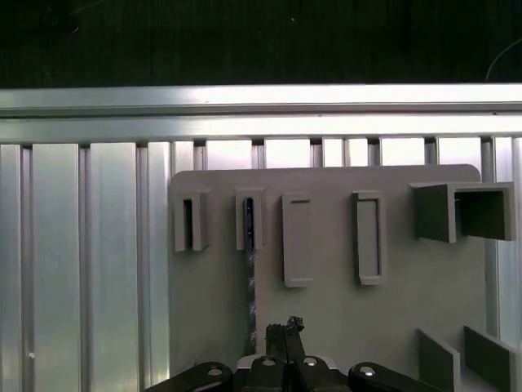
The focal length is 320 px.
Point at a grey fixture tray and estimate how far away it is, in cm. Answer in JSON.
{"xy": [369, 253], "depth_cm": 20.4}
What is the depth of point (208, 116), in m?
0.220
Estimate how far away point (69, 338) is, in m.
0.216
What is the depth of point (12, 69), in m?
1.039
